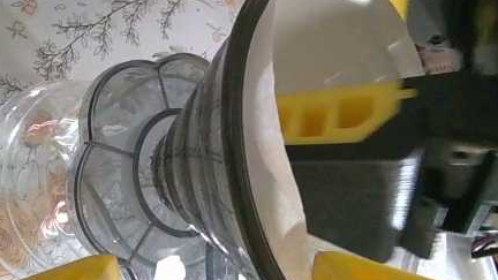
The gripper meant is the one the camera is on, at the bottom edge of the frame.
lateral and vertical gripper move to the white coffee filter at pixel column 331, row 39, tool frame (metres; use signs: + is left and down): [-0.039, -0.028]
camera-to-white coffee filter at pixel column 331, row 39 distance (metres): 0.148
